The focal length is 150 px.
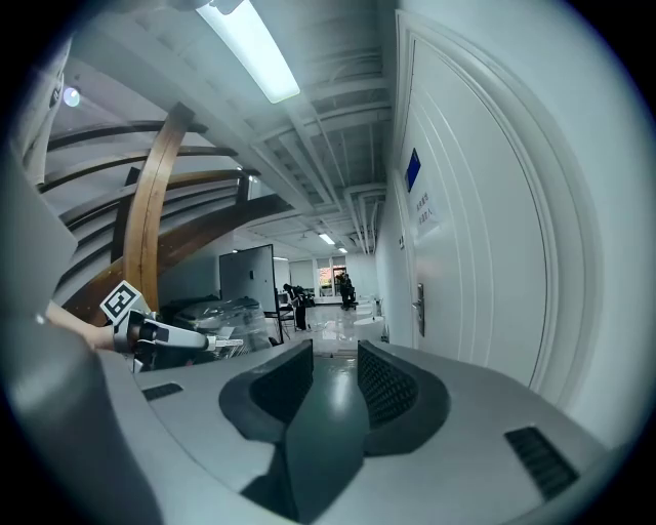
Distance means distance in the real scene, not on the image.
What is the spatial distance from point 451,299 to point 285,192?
6.634 ft

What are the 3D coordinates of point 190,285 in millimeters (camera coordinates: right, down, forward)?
(-2014, 281, 1747)

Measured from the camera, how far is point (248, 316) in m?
1.187

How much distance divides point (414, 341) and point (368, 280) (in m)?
3.951

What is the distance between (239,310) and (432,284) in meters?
1.336

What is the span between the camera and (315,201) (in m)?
2.369

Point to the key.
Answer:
(228, 344)

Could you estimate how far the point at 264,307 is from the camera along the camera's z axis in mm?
1959

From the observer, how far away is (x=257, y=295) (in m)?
1.999

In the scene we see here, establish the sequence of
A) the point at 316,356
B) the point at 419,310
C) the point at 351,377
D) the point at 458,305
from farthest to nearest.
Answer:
the point at 316,356 → the point at 351,377 → the point at 419,310 → the point at 458,305

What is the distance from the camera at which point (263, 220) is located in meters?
2.669

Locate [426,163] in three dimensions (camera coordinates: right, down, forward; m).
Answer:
(0.419, -0.450, 0.544)

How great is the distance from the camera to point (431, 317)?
0.735 metres

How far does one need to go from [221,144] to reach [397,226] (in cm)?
173.6

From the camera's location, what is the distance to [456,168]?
35.3 centimetres

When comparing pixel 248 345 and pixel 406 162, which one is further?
pixel 248 345

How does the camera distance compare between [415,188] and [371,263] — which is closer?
[415,188]

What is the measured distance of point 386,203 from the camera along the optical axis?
6.022 ft
